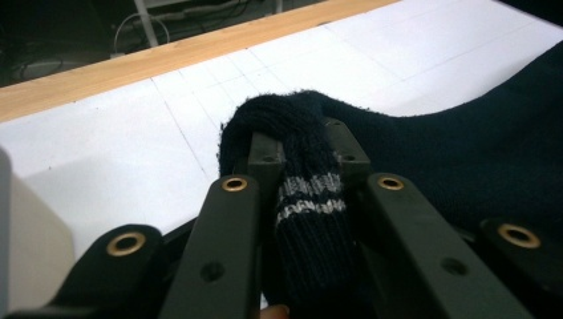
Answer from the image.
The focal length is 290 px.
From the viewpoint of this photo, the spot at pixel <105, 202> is 8.7 in away.
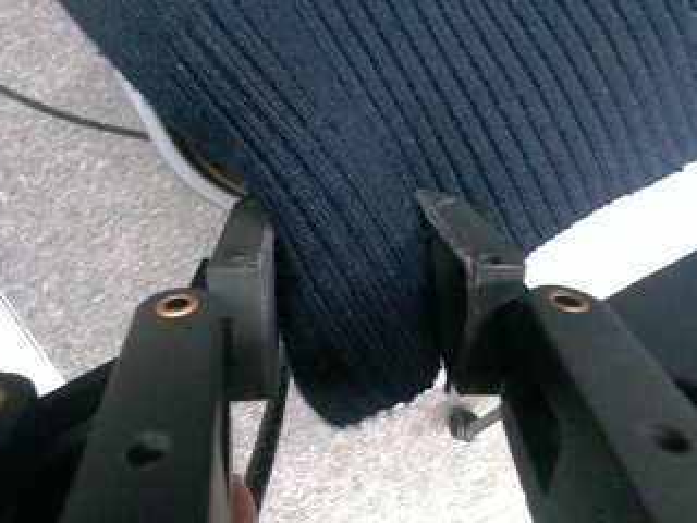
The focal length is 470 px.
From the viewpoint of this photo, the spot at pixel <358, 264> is 3.9 in away.
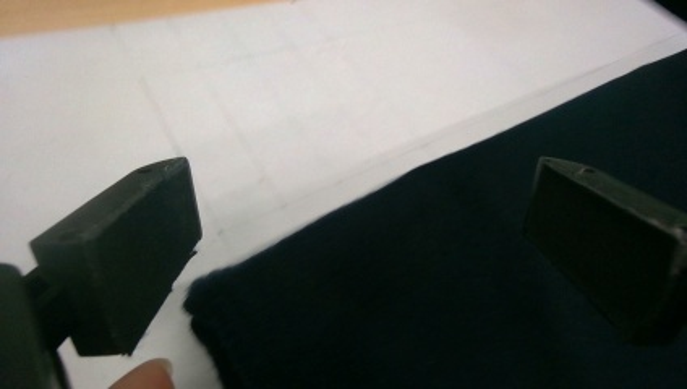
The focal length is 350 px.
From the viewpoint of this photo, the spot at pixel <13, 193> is 5.5 in away.
